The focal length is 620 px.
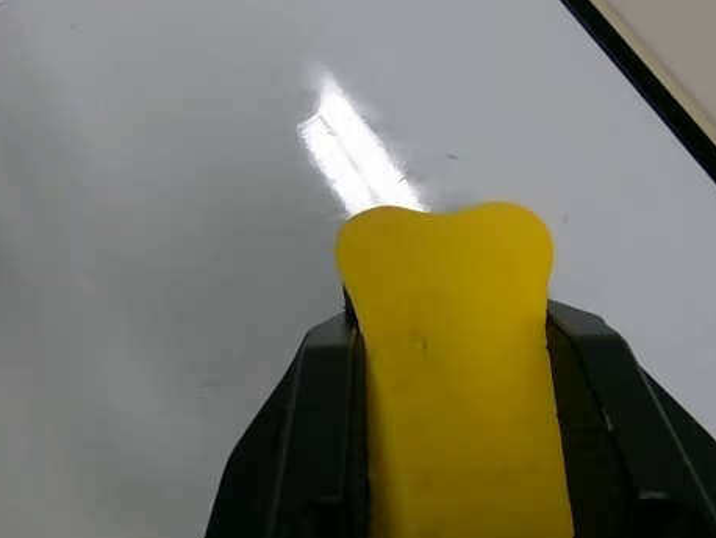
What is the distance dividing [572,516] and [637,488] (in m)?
0.02

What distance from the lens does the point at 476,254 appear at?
0.09 m

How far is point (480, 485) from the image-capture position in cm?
7.7

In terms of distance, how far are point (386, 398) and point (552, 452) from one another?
0.02 m

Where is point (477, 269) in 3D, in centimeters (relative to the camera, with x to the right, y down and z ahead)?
(1.8, 0.0, 9.1)

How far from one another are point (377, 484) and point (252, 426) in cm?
1.9

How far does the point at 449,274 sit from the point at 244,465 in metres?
0.04

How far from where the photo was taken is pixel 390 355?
8.4 cm

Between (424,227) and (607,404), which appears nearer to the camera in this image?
(607,404)

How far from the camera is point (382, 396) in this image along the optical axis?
0.08m

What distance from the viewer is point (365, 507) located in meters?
0.07

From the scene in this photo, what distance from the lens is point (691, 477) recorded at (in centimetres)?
6.1

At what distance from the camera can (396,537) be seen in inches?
2.93

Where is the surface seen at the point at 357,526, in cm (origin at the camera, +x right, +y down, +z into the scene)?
(0.0, 2.6, 6.3)

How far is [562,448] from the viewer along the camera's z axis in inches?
3.17

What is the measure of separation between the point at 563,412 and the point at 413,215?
0.04 m

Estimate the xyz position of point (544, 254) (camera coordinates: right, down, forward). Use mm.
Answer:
(29, -2, 95)

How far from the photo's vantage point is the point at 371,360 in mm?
84
